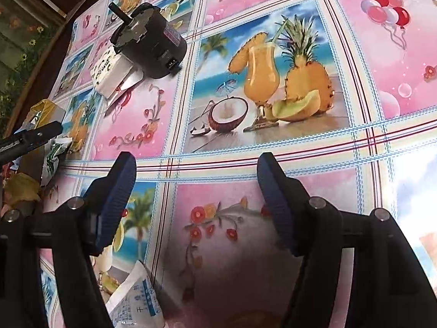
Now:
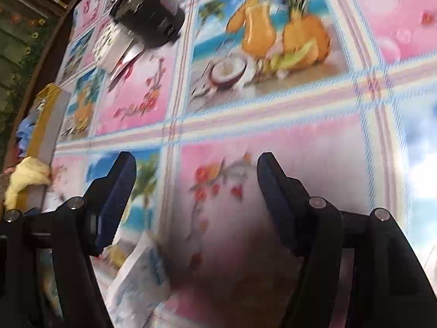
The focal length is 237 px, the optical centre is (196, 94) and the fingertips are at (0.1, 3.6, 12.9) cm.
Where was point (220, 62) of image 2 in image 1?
[221, 103]
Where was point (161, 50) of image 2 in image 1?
[161, 81]
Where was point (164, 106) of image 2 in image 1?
[162, 141]
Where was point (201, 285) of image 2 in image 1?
[194, 317]
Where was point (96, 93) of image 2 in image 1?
[91, 115]
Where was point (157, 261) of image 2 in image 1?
[150, 292]
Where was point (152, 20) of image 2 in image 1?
[154, 51]
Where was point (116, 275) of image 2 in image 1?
[108, 299]
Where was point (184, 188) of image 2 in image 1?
[180, 225]
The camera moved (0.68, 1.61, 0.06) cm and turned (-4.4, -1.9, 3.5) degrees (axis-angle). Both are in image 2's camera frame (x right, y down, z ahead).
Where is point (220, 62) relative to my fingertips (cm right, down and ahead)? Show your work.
Same point in image 1: (221, 103)
Lens distortion: small
With the camera's turn undone = (221, 103) rotated by (4.4, 1.9, -3.5) degrees = (229, 83)
Shift in y = 83 − 62 = 21 px
Pixels from centre = 83 − 94 = -11 px
Depth = (focal length × move down − pixels from centre × move ahead) ÷ shift = (237 × 1.61 − (-11) × 0.06) ÷ 21 = (381.57 − (-0.66)) ÷ 21 = 382.23 ÷ 21 = 18.2 cm
Right of the camera = (x − centre x) × depth ÷ focal length = (220 − 196) × 18.2 ÷ 237 = 1.8 cm
Down from the camera = (y − centre y) × depth ÷ focal length = (62 − 94) × 18.2 ÷ 237 = -2.5 cm
Offset = (right, down, depth) − fingertips = (1.8, -2.5, 18.2) − (0.1, 3.6, 12.9) = (1.7, -6.1, 5.3) cm
Would the fingertips close on that exact spot? no
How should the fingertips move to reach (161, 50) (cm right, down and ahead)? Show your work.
Same point in image 1: (161, 81)
Lens distortion: small
With the camera's turn undone = (161, 81) rotated by (4.4, 1.9, -3.5) degrees = (167, 65)
Shift in y = 65 − 50 = 15 px
Pixels from centre = 65 − 94 = -29 px
Depth = (focal length × move down − pixels from centre × move ahead) ÷ shift = (237 × 1.61 − (-29) × 0.06) ÷ 15 = (381.57 − (-1.74)) ÷ 15 = 383.31 ÷ 15 = 25.6 cm
Right of the camera ≈ -3.9 cm
Down from the camera ≈ -4.9 cm
Offset = (right, down, depth) − fingertips = (-3.9, -4.9, 25.6) − (0.1, 3.6, 12.9) = (-4.0, -8.5, 12.7) cm
Would the fingertips close on that exact spot? no
